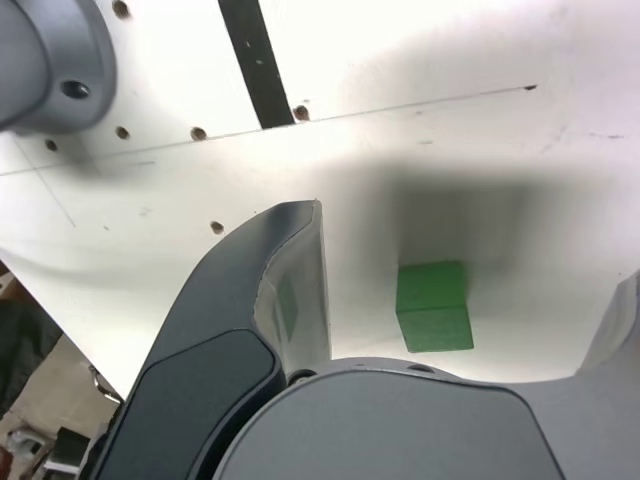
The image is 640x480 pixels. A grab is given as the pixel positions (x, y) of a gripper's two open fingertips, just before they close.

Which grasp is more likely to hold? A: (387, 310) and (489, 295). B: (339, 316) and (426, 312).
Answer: A

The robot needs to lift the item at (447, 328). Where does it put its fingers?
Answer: [[387, 300], [484, 289]]

